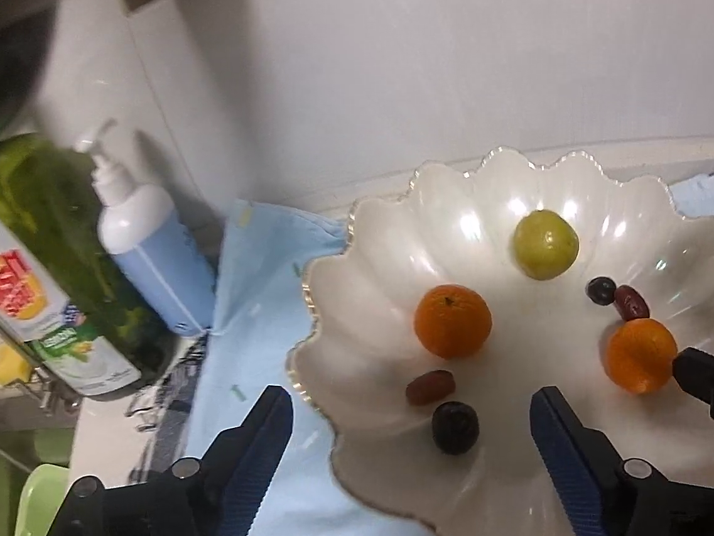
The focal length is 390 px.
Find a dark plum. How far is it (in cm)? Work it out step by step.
Position in the image: (455, 427)
Endpoints: (431, 428), (479, 428)
Apparent size = 479 - 431 = 48 px
True size ≈ 2.5 cm
Depth = focal length · true size / apparent size = 390 · 2.5 / 48 = 20.3 cm
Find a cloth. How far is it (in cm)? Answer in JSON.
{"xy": [303, 492], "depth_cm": 19.5}
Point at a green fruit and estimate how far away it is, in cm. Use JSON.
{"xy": [545, 244], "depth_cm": 24.6}
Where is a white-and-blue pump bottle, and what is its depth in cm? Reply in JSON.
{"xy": [156, 253], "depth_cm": 21.7}
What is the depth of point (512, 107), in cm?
27.0
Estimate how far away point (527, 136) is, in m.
0.292
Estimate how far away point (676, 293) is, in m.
0.226
